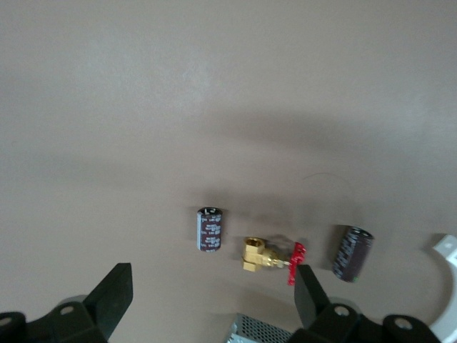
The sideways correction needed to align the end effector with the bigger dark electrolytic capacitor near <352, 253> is 15.4 cm right.
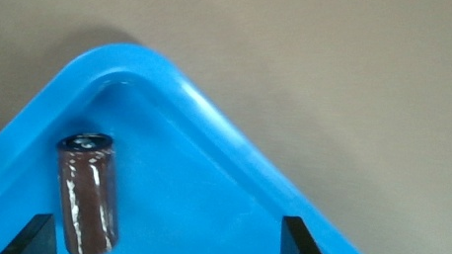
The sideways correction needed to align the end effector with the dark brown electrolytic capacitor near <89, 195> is 4.2 cm left.
